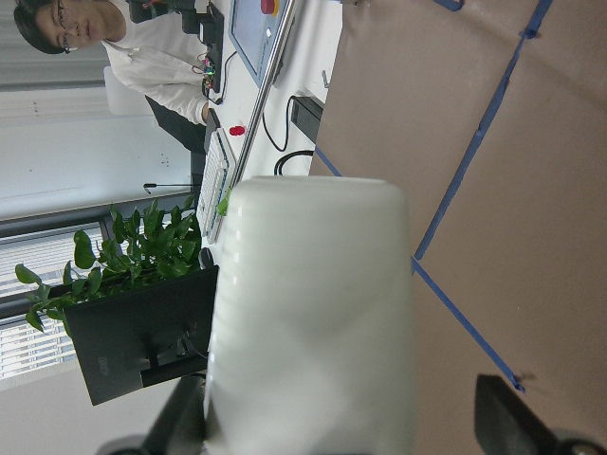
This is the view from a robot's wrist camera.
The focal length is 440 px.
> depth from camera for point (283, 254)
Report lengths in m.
Looking through the camera, point (283, 254) is about 0.124m away.
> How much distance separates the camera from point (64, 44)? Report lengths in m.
From the viewpoint of this photo, point (64, 44) is 1.303m away.
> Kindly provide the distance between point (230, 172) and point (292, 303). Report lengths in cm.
The distance separating point (230, 172) and point (292, 303) is roughly 109.7cm.
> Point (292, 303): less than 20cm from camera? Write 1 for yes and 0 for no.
1
